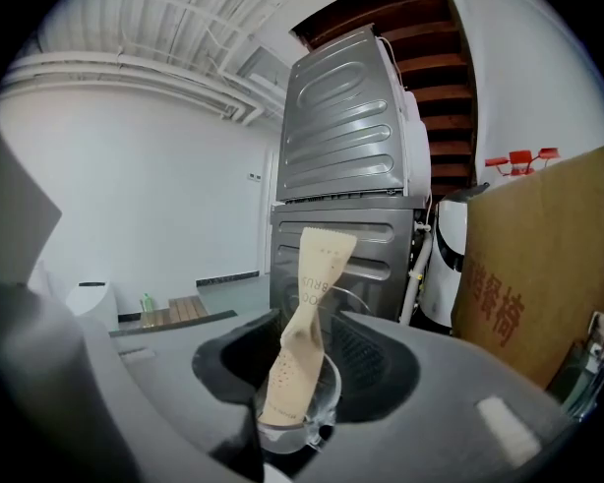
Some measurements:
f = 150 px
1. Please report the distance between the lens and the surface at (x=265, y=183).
2.2 metres
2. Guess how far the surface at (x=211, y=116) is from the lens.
1.4 metres
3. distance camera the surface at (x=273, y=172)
2.2 metres
